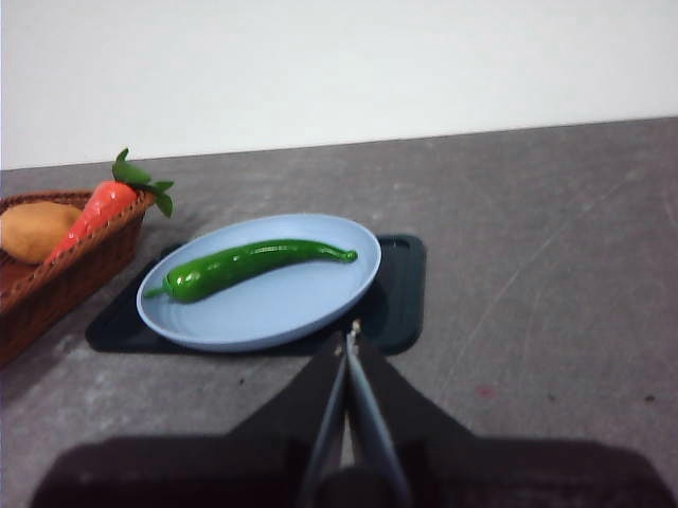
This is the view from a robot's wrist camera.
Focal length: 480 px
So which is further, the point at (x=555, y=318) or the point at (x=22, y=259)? The point at (x=22, y=259)
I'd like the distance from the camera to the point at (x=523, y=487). Approximately 5.3cm
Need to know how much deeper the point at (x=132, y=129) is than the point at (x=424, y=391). Approximately 52.2cm
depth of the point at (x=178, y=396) Approximately 32.1cm
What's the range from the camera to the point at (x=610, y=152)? Approximately 58.0cm
